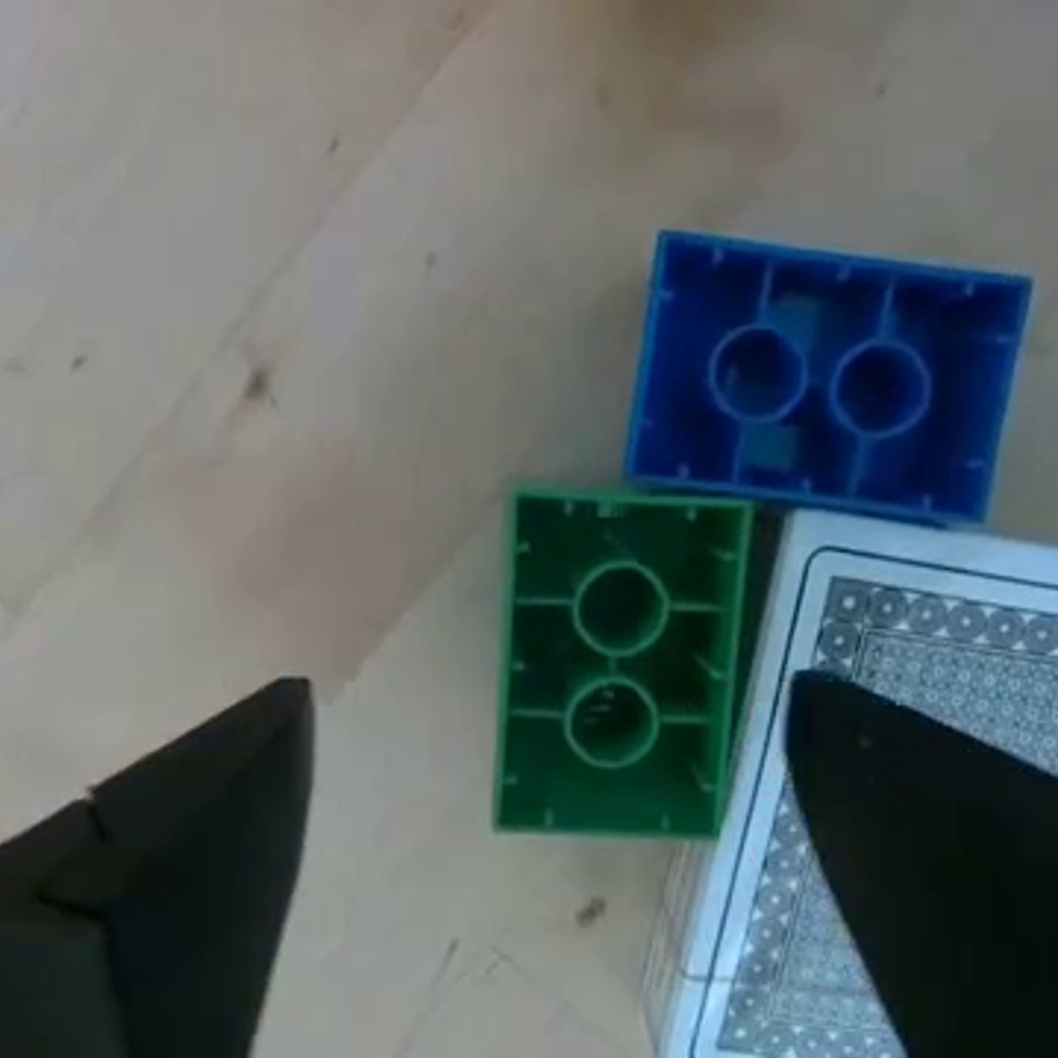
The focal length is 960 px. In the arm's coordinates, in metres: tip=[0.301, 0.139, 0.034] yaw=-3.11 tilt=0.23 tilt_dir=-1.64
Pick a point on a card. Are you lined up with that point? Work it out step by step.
Card: at (1038, 686)
Going straight down, the gripper lands at: (529, 662)
Offset right in the image ≈ 0.073 m
Offset up in the image ≈ -0.005 m
Image right, in the arm's axes = (cos(yaw), sin(yaw)) = (cos(-3.11), sin(-3.11)) = (-1.000, -0.032)
Image up, in the arm's axes = (-sin(yaw), cos(yaw)) = (0.032, -1.000)
Move = offset right × image right + offset up × image up = 0.073 × (-1.000, -0.032) + (-0.005) × (0.032, -1.000) = (-0.073, 0.003) m
New position = tip + move = (0.301, 0.139) + (-0.073, 0.003) = (0.228, 0.142) m
Distance to move = √((-0.073)² + 0.003²) = 0.073 m
Lined up (within 0.02 m)? 0.073 ≥ 0.02, so no
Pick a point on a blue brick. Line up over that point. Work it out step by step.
Blue brick: at (830, 377)
Going straight down, the gripper lands at: (529, 662)
Offset right in the image ≈ 0.038 m
Offset up in the image ≈ 0.038 m
Image right, in the arm's axes = (cos(yaw), sin(yaw)) = (cos(-3.11), sin(-3.11)) = (-1.000, -0.032)
Image up, in the arm's axes = (-sin(yaw), cos(yaw)) = (0.032, -1.000)
Move = offset right × image right + offset up × image up = 0.038 × (-1.000, -0.032) + 0.038 × (0.032, -1.000) = (-0.037, -0.039) m
New position = tip + move = (0.301, 0.139) + (-0.037, -0.039) = (0.264, 0.100) m
Distance to move = √((-0.037)² + (-0.039)²) = 0.054 m
Lined up to begin with (within 0.02 m)? 0.054 ≥ 0.02, so no
